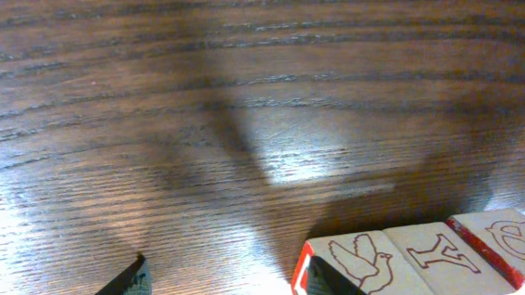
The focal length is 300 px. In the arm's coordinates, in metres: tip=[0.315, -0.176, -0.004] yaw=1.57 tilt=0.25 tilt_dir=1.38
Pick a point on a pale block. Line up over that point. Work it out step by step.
Pale block: at (457, 274)
Spot straight below the gripper: (222, 254)
Gap right in the image ≈ 0.075 m
Gap up in the image ≈ -0.003 m
Image right, in the arm's axes = (cos(yaw), sin(yaw)) = (cos(1.57), sin(1.57)) = (0.001, 1.000)
Image up, in the arm's axes = (-sin(yaw), cos(yaw)) = (-1.000, 0.001)
Move = gap right × image right + gap up × image up = 0.075 × (0.001, 1.000) + (-0.003) × (-1.000, 0.001) = (0.003, 0.075) m
New position = tip + move = (0.315, -0.176) + (0.003, 0.075) = (0.318, -0.101) m
Distance to move = √(0.003² + 0.075²) = 0.075 m
Lined up already (within 0.02 m)? 0.075 ≥ 0.02, so no
